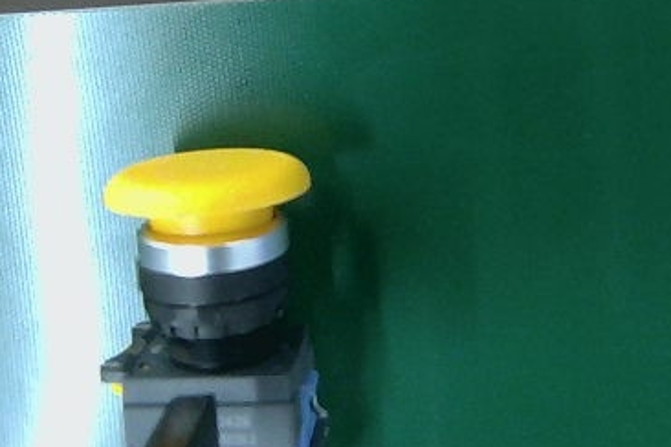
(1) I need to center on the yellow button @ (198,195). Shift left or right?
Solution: Left
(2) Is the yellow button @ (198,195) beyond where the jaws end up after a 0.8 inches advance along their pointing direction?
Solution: No
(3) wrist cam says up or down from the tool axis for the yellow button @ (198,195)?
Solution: Up
